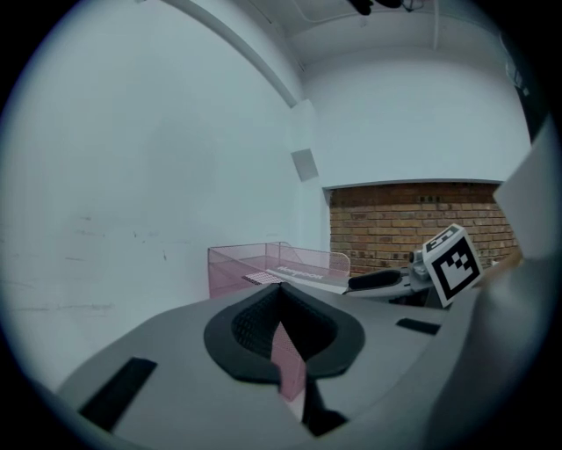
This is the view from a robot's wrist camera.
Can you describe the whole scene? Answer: A fisheye view looks over a grey and black gripper inside a room with tall white walls. A pink mesh container sits beyond the gripper, and to the right there is another device carrying a cube with black and white markers. Part of the back wall is exposed brown brickwork.
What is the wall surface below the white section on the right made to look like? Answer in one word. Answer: Brick
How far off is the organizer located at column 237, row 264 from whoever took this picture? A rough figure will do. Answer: 23 cm
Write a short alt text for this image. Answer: A wrist-camera view of a gripper facing a pink mesh basket in a white-walled room.
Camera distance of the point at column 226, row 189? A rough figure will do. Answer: 44 cm
